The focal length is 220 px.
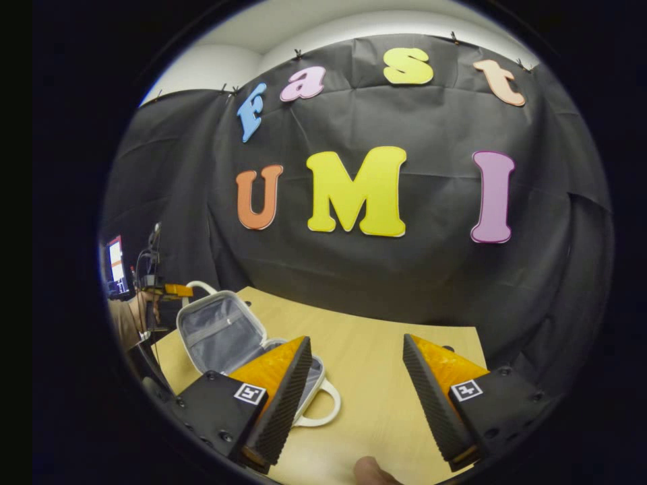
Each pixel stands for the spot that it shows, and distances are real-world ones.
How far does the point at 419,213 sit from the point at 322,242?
0.354 m

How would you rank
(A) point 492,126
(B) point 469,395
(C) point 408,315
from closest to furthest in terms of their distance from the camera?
1. (B) point 469,395
2. (A) point 492,126
3. (C) point 408,315

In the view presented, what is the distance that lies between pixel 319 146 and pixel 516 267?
842 millimetres

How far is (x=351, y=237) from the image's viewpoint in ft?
2.437

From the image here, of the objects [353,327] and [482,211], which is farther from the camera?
[353,327]

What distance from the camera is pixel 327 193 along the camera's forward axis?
74.7 centimetres

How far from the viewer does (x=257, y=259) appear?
1.005 m

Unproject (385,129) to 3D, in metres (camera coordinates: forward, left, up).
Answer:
(0.617, -0.186, 0.425)

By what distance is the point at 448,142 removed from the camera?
53.9cm

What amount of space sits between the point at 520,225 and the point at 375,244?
50.2 centimetres

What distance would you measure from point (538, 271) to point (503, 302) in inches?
7.36

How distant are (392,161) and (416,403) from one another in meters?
0.784

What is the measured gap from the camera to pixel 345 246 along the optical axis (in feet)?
2.473

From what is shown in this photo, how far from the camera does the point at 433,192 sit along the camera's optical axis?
592 mm

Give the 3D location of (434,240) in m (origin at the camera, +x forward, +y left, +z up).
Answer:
(0.619, -0.338, 0.015)

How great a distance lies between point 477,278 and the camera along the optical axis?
590 millimetres

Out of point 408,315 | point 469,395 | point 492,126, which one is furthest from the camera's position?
point 408,315

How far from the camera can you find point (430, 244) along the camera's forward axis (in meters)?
0.626

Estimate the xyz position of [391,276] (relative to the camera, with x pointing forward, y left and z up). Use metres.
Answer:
(0.708, -0.226, -0.127)

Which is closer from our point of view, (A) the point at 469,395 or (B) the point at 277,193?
(A) the point at 469,395

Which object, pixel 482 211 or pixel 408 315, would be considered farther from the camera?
pixel 408 315

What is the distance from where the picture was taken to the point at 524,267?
0.510 meters

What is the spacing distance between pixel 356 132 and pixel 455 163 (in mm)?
343
